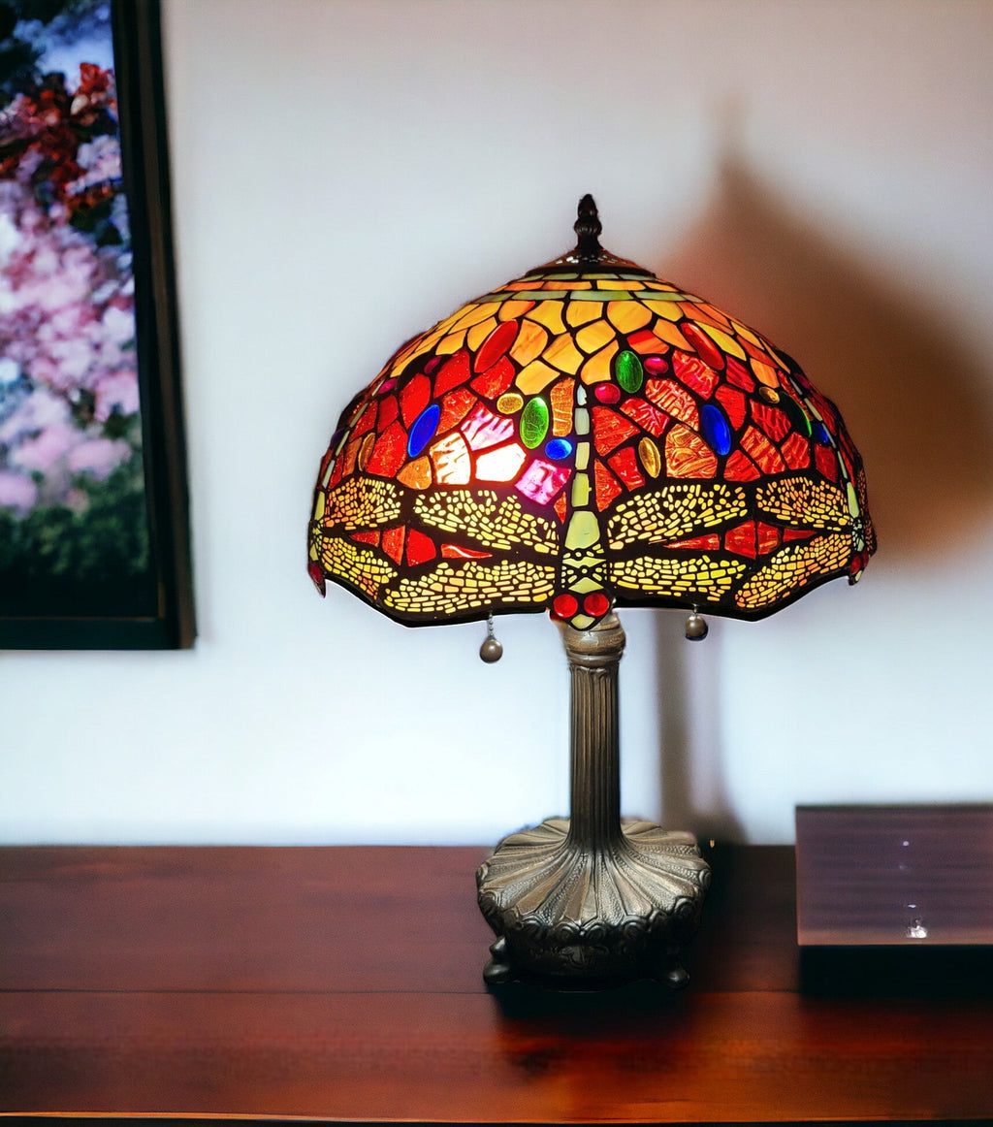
teleop here, will the table lamp fit between the pads at 20cm open? Answer: No.
Judging by the image, how wide do you think the ornate lamp base foot is? Give it in centimetres. Leave out the unit. Answer: 16.9
